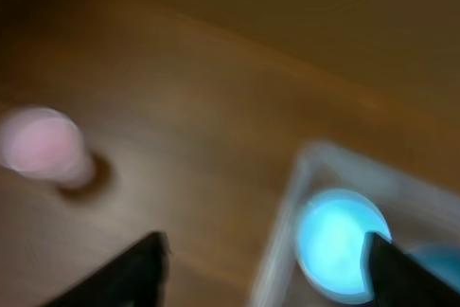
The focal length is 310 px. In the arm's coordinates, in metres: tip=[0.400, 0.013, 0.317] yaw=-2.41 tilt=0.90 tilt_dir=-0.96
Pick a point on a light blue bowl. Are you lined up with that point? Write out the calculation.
Light blue bowl: pixel (339, 216)
Where the gripper would land if it went straight down: (228, 270)
Gap right in the image ≈ 0.144 m
Gap up in the image ≈ 0.069 m
Image right, in the arm's axes = (cos(yaw), sin(yaw)) = (cos(-2.41), sin(-2.41)) = (-0.744, -0.668)
Image up, in the arm's axes = (-sin(yaw), cos(yaw)) = (0.668, -0.744)
Move = gap right · image right + gap up · image up = 0.144 · (-0.744, -0.668) + 0.069 · (0.668, -0.744) = (-0.061, -0.148) m
New position = tip + move = (0.400, 0.013) + (-0.061, -0.148) = (0.339, -0.135) m
Distance to move = √((-0.061)² + (-0.148)²) = 0.160 m
Lined up (within 0.02 m)? 0.160 ≥ 0.02, so no
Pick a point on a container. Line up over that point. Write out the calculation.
Container: pixel (430, 216)
Where the gripper would land if it went straight down: (228, 270)
Gap right in the image ≈ 0.293 m
Gap up in the image ≈ 0.077 m
Image right, in the arm's axes = (cos(yaw), sin(yaw)) = (cos(-2.41), sin(-2.41)) = (-0.744, -0.668)
Image up, in the arm's axes = (-sin(yaw), cos(yaw)) = (0.668, -0.744)
Move = gap right · image right + gap up · image up = 0.293 · (-0.744, -0.668) + 0.077 · (0.668, -0.744) = (-0.167, -0.253) m
New position = tip + move = (0.400, 0.013) + (-0.167, -0.253) = (0.233, -0.240) m
Distance to move = √((-0.167)² + (-0.253)²) = 0.303 m
Lined up to begin with (within 0.02 m)? 0.303 ≥ 0.02, so no
